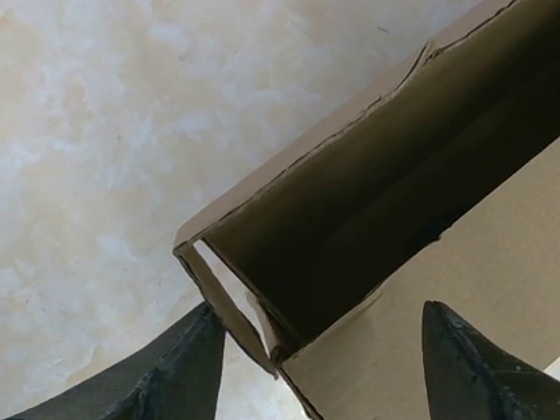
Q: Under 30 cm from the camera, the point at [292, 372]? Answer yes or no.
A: Yes
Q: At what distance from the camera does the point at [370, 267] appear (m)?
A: ~0.360 m
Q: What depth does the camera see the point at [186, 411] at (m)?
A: ~0.111 m
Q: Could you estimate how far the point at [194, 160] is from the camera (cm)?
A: ~36.7 cm
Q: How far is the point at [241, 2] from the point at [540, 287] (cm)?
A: ~27.5 cm
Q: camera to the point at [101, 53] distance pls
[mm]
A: ~372 mm
